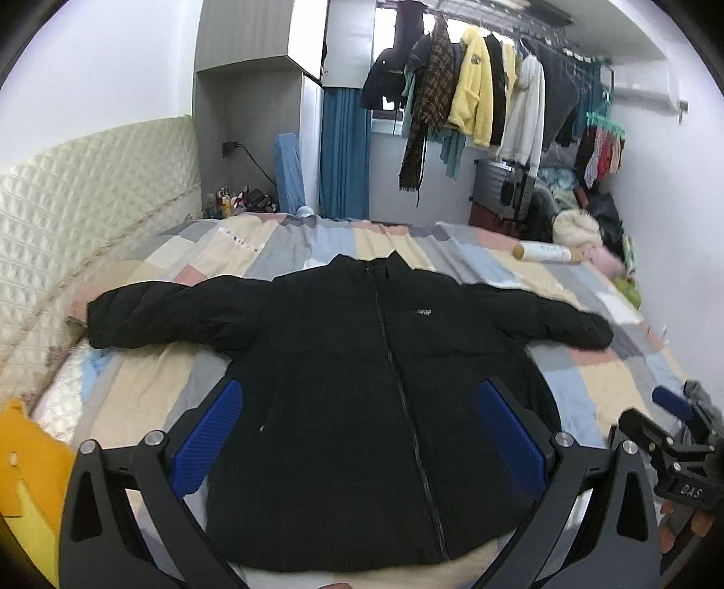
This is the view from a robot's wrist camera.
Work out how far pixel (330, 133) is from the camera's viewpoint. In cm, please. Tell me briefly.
About 188.1 cm from the camera.
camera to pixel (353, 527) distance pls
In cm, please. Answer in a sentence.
The camera is 22.4 cm from pixel (353, 527).
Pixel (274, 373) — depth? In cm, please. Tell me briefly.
42.4 cm from the camera.
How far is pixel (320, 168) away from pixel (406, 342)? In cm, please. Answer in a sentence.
They're about 191.1 cm apart.
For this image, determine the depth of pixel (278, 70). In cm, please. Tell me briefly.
101.8 cm from the camera.
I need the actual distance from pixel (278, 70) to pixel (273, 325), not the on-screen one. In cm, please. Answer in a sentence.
It comes to 133.2 cm.
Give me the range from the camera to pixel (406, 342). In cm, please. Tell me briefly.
50.6 cm.
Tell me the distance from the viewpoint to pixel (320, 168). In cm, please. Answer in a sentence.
It's about 201.3 cm away.
